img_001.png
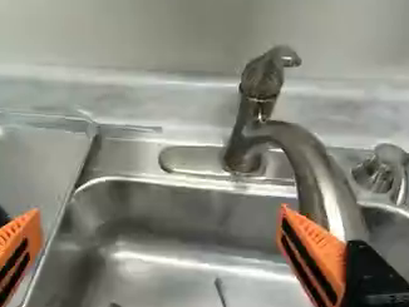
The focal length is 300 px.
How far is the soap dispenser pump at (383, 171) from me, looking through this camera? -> I'd say 0.471m.
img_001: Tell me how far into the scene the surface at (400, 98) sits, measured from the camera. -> I'd estimate 0.488m.
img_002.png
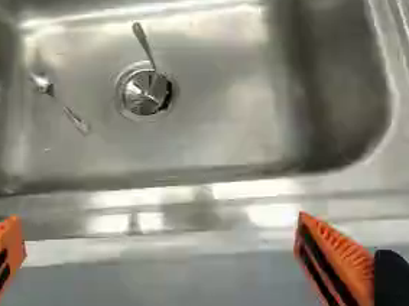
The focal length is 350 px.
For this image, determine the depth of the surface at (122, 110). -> Roughly 0.556m.
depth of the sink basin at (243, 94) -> Approximately 0.561m.
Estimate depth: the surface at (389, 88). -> It's 0.361m away.
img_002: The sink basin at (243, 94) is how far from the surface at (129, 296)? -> Estimated: 0.766m.
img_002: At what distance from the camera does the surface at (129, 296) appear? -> Somewhere near 1.034m.
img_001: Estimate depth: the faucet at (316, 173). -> About 0.248m from the camera.
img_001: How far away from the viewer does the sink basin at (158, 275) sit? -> About 0.567m.
